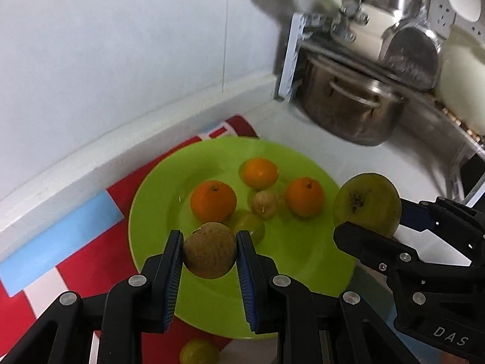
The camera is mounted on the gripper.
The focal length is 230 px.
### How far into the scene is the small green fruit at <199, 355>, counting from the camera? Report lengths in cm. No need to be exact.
12 cm.

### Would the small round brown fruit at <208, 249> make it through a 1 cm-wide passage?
No.

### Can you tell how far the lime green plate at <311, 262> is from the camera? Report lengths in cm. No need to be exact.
19 cm.

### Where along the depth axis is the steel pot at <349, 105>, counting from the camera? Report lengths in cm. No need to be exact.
28 cm.

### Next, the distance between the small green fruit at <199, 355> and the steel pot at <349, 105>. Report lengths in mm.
345 mm.

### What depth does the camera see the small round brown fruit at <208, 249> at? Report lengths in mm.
103 mm.

